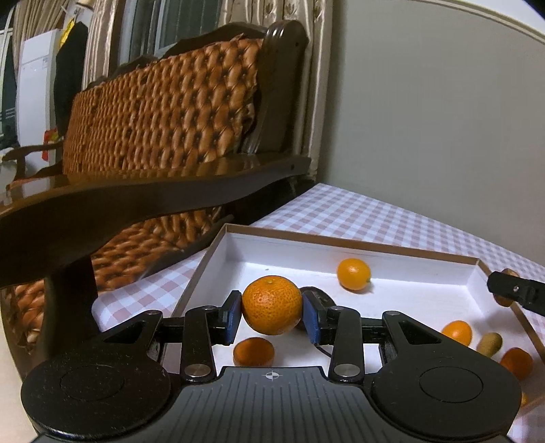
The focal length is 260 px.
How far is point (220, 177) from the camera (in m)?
0.35
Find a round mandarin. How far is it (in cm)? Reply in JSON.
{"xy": [271, 300], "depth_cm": 13.4}
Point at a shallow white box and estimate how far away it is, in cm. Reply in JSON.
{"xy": [438, 288], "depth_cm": 26.4}
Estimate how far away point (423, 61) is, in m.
0.39
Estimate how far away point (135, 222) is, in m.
0.24
